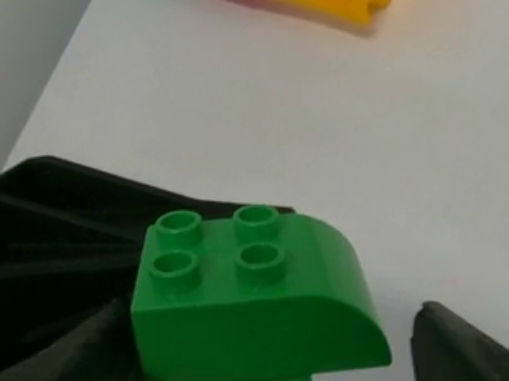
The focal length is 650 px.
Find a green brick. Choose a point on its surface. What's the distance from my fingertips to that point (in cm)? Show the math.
Where the fingertips would meet: pixel (274, 317), depth ≈ 14.9 cm
Green brick: pixel (251, 301), depth ≈ 11.9 cm
Forward = object depth - fingertip depth = 11.9 - 14.9 = -3.0 cm
Right of the fingertips ≈ -0.4 cm
Down from the fingertips ≈ -0.8 cm
Straight-line distance = √(forward² + right² + down²) = √((-3.0)² + (-0.4)² + (-0.8)²) = 3.1 cm
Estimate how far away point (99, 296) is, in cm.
14.6
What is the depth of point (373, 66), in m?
0.442
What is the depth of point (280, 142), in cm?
46.7
